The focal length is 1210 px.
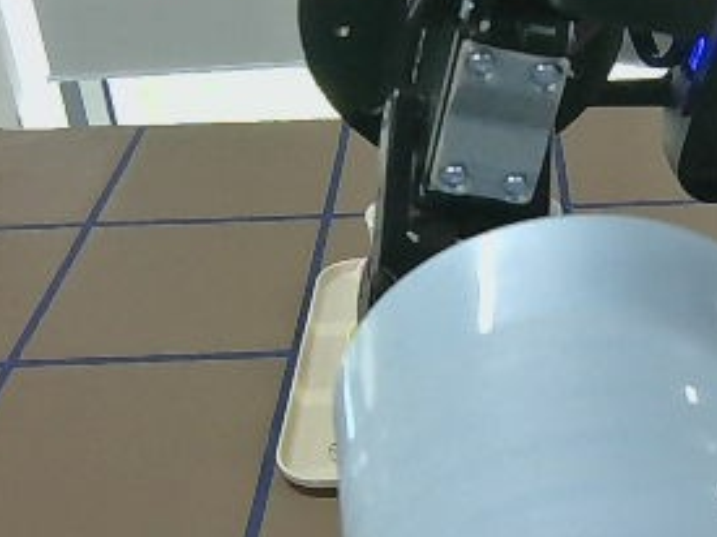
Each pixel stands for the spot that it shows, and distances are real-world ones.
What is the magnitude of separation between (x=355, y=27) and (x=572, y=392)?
14.0 cm

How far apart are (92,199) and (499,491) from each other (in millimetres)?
1210

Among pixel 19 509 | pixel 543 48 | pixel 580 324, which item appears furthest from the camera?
pixel 19 509

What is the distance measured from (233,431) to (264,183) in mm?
419

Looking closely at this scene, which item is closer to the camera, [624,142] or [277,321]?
[277,321]

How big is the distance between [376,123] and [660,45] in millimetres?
85

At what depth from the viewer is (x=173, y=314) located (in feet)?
3.63

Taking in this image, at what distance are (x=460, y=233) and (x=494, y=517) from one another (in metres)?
0.11

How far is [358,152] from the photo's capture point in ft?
4.44

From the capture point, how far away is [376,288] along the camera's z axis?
0.810 ft

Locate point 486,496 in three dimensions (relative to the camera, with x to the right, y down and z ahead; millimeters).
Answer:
(15, 28, 145)

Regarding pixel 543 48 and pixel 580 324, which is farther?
pixel 543 48

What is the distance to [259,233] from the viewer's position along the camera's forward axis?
3.994 feet

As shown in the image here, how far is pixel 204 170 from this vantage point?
4.431 ft

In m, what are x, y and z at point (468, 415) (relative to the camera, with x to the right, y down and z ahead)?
(0.014, 0.019, 0.155)

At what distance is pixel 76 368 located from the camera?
1050 mm

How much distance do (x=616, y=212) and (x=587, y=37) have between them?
935 mm

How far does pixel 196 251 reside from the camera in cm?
119.9

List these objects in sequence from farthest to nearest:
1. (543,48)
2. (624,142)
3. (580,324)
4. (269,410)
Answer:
(624,142)
(269,410)
(543,48)
(580,324)

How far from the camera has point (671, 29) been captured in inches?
7.71

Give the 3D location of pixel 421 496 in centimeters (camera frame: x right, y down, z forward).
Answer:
(0.8, 2.9, 15.4)

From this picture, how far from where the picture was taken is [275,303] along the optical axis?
43.50 inches
